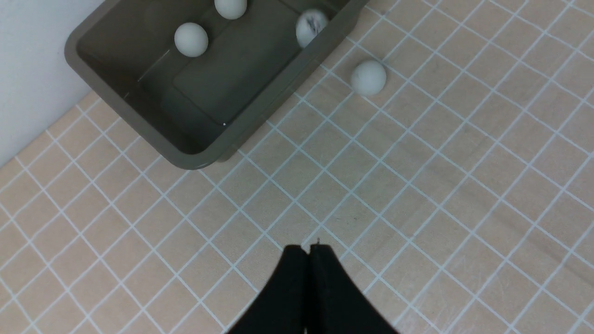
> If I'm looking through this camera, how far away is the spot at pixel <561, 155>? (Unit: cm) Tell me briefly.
The estimated depth of the spot at pixel <561, 155> from the camera is 43.4 centimeters.
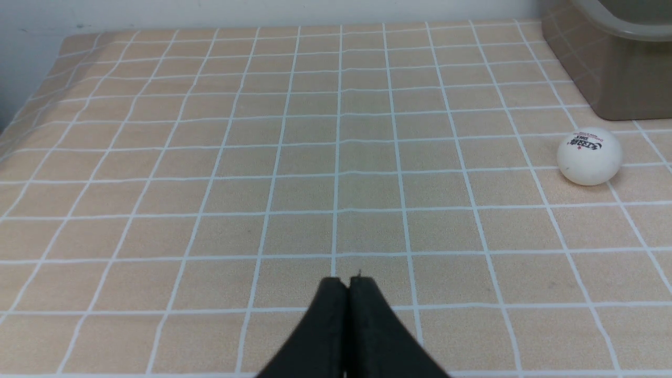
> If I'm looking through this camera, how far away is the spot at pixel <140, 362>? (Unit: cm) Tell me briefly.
The estimated depth of the spot at pixel <140, 362> from the camera is 25.3 centimeters.
